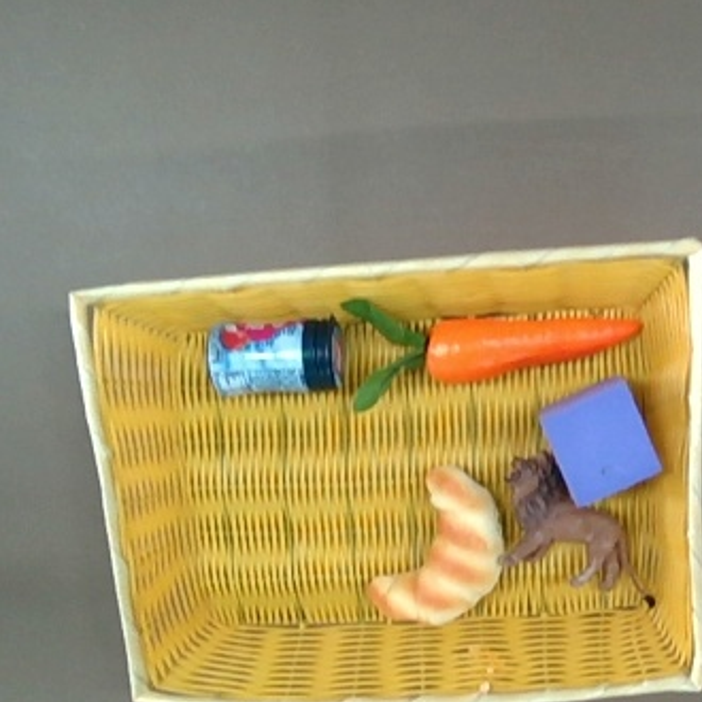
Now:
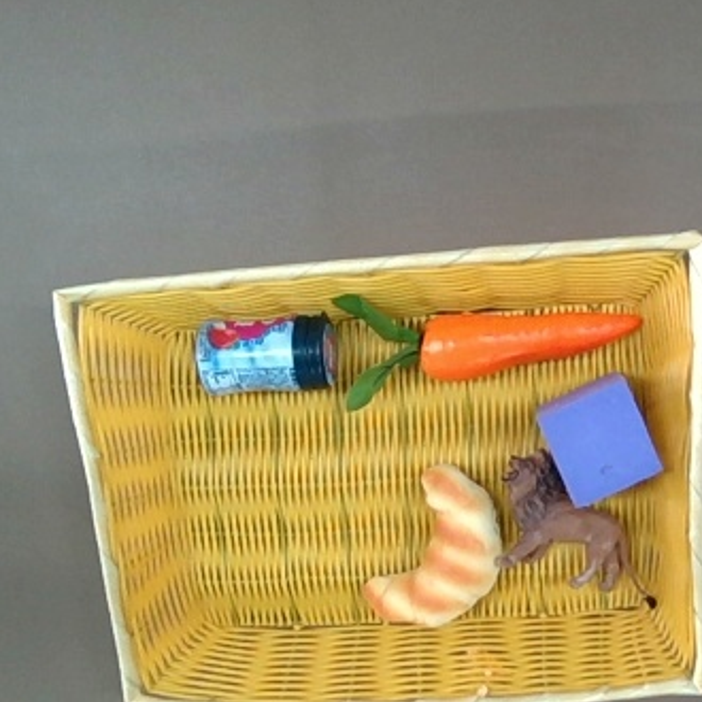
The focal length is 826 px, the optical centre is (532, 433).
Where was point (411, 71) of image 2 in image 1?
[419, 83]
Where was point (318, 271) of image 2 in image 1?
[327, 275]
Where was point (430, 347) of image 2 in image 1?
[436, 350]
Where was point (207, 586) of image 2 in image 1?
[214, 584]
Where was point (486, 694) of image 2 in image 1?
[488, 691]
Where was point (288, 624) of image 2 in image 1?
[293, 622]
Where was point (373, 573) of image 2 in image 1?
[377, 572]
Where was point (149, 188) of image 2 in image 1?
[163, 194]
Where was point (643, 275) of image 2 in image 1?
[643, 281]
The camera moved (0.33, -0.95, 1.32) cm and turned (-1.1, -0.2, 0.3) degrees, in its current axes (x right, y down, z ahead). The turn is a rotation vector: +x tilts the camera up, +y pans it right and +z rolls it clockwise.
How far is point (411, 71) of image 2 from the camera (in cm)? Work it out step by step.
Same point in image 1: (419, 83)
Lens distortion: small
With the camera's turn undone = (419, 83) rotated by (1.1, 0.2, -0.3) degrees = (419, 65)
Shift in x = 419 - 411 = 8 px, too small to triangulate
Depth by eye: about 52.4 cm
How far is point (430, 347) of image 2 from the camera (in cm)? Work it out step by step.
Same point in image 1: (436, 350)
Lens distortion: small
With the camera's turn undone = (436, 350) rotated by (1.1, 0.2, -0.3) degrees = (438, 334)
Shift in y = 334 - 347 = -13 px
Pixels from centre = 334 - 433 = -99 px
Depth = (focal length * move down - pixels from centre * move ahead) / shift = (826 * (-0.95) - (-99) * 1.32) / (-13) = (-784.7 - (-130.68)) / (-13) = -654.02 / (-13) = 50.3 cm
